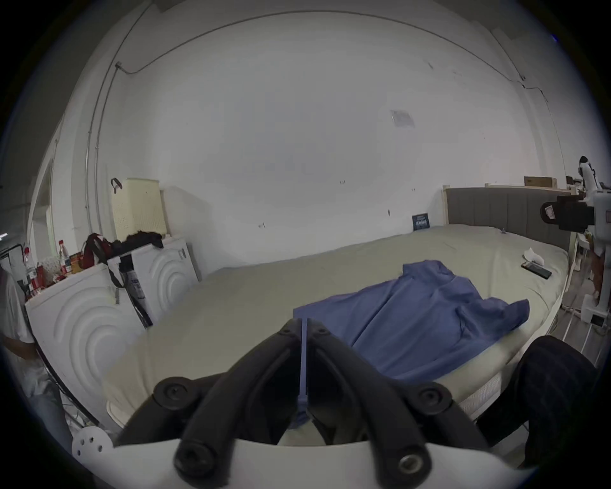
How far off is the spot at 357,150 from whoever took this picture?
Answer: 1.20 meters
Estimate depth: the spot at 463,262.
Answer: 0.59 meters
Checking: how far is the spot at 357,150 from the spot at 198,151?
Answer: 1.23 meters
